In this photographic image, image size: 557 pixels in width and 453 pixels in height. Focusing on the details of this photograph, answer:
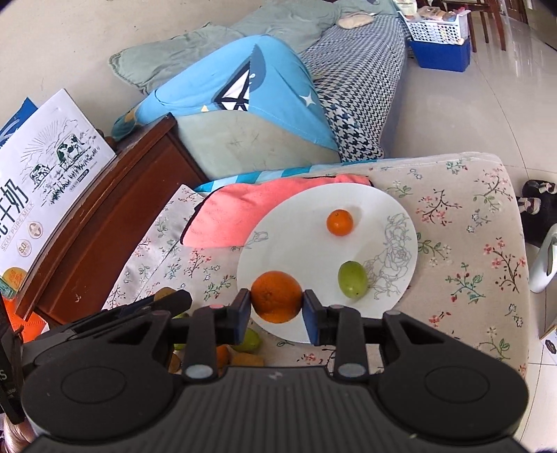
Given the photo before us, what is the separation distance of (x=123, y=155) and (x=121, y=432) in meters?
0.492

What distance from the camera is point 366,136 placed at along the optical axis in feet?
1.591

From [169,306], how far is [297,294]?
10.3 centimetres

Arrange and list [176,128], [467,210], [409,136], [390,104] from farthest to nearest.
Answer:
[409,136] → [390,104] → [176,128] → [467,210]

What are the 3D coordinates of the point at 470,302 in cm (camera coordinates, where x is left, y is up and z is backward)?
(-17.7, -6.2, -18.0)

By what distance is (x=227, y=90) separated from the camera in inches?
14.63

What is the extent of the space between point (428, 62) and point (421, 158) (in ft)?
4.827

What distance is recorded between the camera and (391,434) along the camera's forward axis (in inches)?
1.37

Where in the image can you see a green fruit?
(352,279)

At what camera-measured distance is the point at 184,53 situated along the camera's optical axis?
0.702 meters

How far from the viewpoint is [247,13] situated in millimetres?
1043

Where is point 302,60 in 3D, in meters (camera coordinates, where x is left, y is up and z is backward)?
(-0.110, 0.694, -0.861)

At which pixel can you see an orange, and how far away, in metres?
[277, 296], 0.133 metres

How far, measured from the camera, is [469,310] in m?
0.176

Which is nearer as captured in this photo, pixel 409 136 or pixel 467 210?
pixel 467 210

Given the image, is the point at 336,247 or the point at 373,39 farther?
the point at 373,39

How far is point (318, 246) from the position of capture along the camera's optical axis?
0.296 metres

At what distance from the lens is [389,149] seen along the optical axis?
735 millimetres

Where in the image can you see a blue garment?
(244, 87)

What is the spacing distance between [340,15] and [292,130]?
1508 mm
